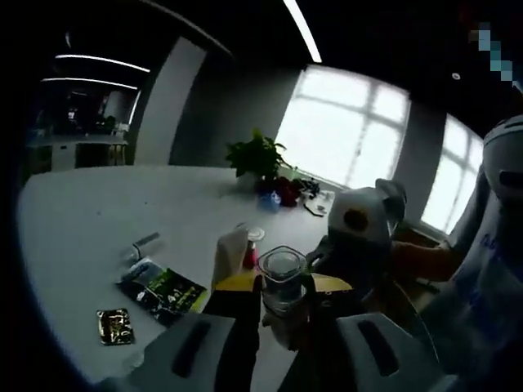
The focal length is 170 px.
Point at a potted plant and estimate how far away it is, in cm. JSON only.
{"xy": [257, 159], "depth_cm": 95.1}
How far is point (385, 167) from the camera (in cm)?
202.8
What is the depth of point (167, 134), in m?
2.197
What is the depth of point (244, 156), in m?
0.978
